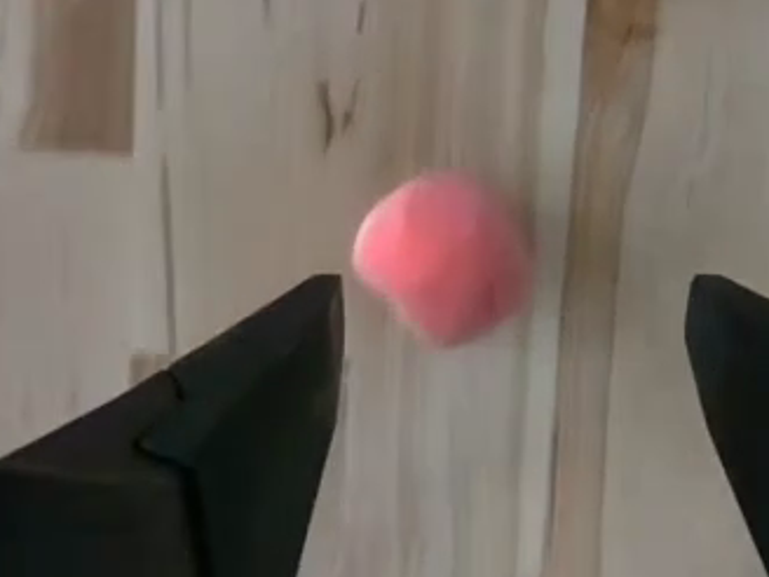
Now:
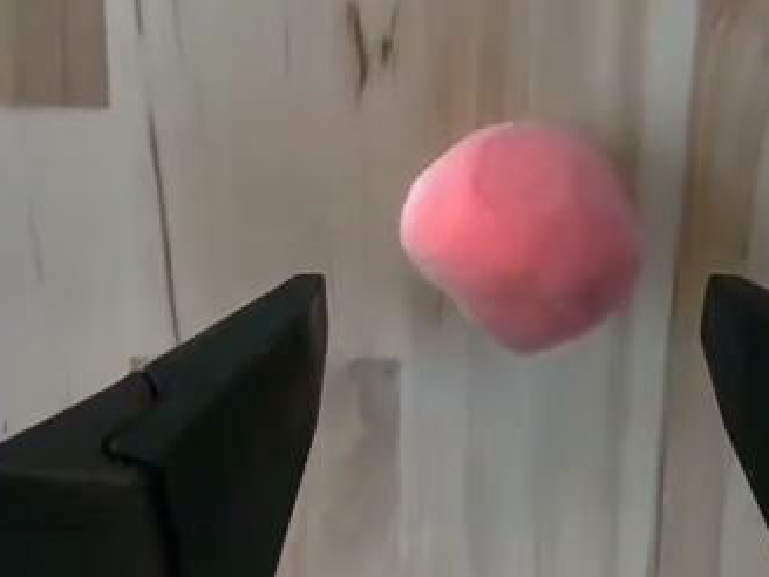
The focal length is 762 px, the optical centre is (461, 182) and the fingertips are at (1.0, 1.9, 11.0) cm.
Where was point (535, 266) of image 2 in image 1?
[453, 274]
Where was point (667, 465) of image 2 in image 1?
[559, 440]
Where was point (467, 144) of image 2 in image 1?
[404, 189]
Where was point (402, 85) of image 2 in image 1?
[357, 145]
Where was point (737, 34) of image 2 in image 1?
[608, 114]
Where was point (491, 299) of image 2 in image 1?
[420, 306]
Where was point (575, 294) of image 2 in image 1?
[482, 295]
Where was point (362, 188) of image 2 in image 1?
[322, 221]
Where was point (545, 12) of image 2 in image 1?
[465, 94]
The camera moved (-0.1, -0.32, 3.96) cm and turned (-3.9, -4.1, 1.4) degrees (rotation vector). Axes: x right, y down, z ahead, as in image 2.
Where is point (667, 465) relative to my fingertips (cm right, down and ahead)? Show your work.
Match in image 1: (559, 440)
Lens distortion: small
With the camera's turn undone = (559, 440) rotated by (3.9, 4.1, -1.4) degrees = (618, 383)
Parallax in y = 383 - 465 = -82 px
Pixels from centre = 383 - 182 = 201 px
Depth = (focal length * move down - pixels from centre * move ahead) / parallax = (762 * (-0.32) - 201 * 3.96) / (-82) = (-243.84 - 795.96) / (-82) = -1039.8 / (-82) = 12.7 cm
Right of the camera = (x - centre x) * depth / focal length = (667 - 461) * 12.7 / 762 = 3.4 cm
Down from the camera = (y - centre y) * depth / focal length = (465 - 182) * 12.7 / 762 = 4.7 cm
Offset = (right, down, depth) - fingertips = (3.4, 4.7, 12.7) - (1.0, 1.9, 11.0) = (2.4, 2.8, 1.7) cm
Would the fingertips close on that exact spot? no
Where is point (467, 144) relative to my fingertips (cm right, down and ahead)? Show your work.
Match in image 1: (404, 189)
Lens distortion: small
With the camera's turn undone = (404, 189) rotated by (3.9, 4.1, -1.4) degrees = (458, 138)
Parallax in x = 458 - 467 = -9 px, too small to triangulate
Estimated depth ≈ 11.1 cm
Right of the camera = (x - centre x) * depth / focal length = (467 - 461) * 11.1 / 762 = 0.1 cm
Down from the camera = (y - centre y) * depth / focal length = (144 - 182) * 11.1 / 762 = -0.6 cm
Offset = (right, down, depth) - fingertips = (0.1, -0.6, 11.1) - (1.0, 1.9, 11.0) = (-0.9, -2.5, 0.1) cm
Would the fingertips close on that exact spot? no
